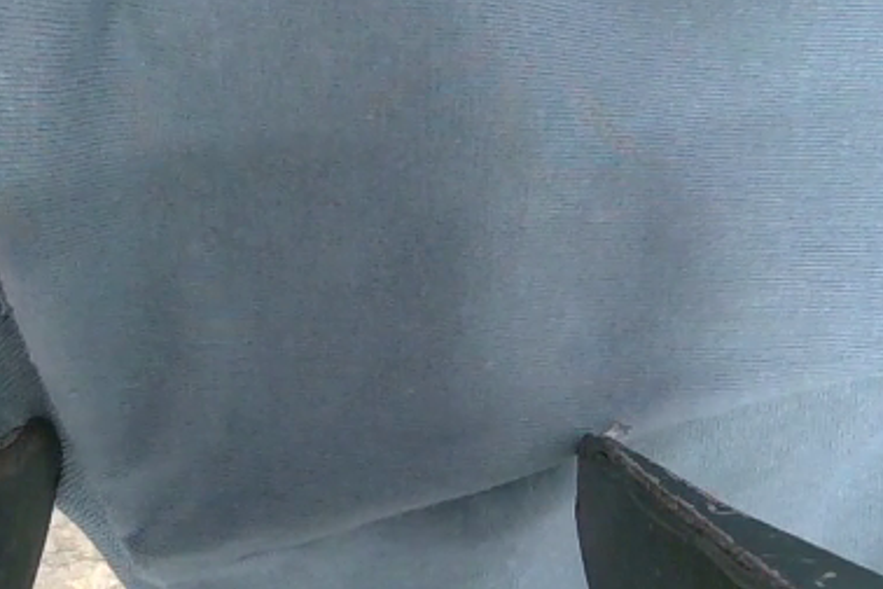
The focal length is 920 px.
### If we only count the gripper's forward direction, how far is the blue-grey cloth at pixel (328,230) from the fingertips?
18 millimetres

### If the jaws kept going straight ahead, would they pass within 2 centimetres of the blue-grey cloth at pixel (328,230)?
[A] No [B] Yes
A

